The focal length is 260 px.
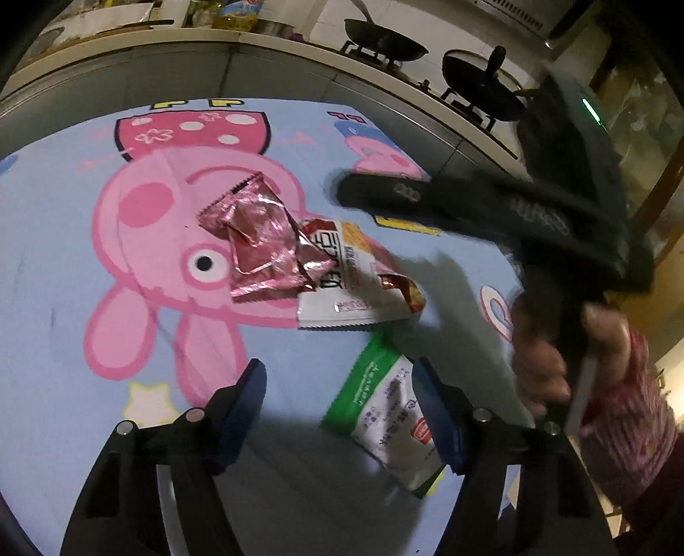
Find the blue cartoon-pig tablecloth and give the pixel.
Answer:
(56, 273)

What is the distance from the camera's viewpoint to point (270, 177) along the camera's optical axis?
21.2cm

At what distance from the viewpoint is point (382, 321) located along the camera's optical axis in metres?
0.161

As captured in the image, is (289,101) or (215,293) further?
(289,101)

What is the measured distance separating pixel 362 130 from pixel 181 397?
0.456 metres

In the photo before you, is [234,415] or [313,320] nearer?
[234,415]

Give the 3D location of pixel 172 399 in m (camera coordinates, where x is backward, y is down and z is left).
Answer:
(-0.097, 0.050, 0.077)

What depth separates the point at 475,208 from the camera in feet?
0.235

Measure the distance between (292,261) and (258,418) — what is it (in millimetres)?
89

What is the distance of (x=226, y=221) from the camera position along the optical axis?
148 millimetres

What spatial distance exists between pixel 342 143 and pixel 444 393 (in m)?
0.342

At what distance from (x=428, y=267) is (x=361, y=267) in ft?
0.325

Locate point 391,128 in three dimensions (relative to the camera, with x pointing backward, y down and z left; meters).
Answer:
(-0.572, -0.428, -0.140)

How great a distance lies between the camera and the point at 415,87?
52.2cm

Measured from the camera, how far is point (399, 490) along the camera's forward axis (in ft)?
0.389

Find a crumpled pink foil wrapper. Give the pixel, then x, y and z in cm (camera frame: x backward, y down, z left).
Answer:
(256, 244), at (-14.8, -2.9, 4.8)

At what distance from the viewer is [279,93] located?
0.597 m

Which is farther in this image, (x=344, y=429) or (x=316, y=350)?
(x=316, y=350)

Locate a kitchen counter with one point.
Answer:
(308, 51)

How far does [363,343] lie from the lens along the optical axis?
16.2 cm
